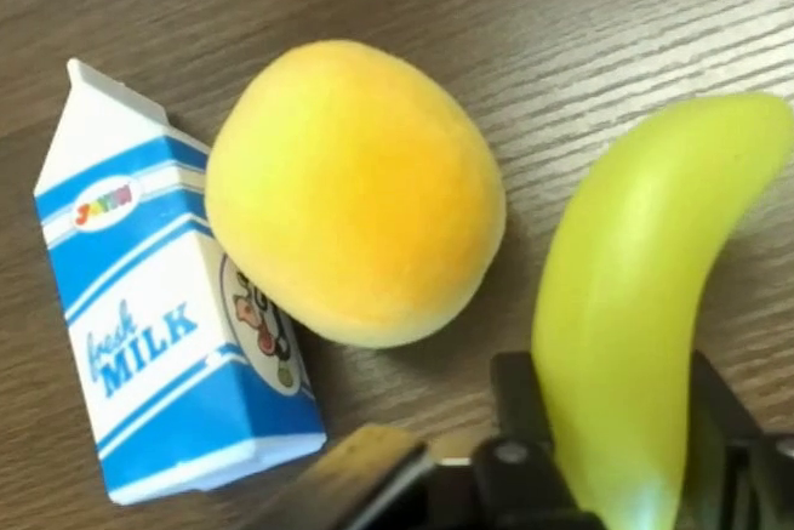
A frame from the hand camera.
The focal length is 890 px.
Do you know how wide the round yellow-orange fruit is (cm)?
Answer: 6.5
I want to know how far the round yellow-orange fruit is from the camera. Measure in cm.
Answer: 17.4
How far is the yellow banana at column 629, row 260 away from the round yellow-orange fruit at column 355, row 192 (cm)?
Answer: 5.5
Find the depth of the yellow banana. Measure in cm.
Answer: 16.0
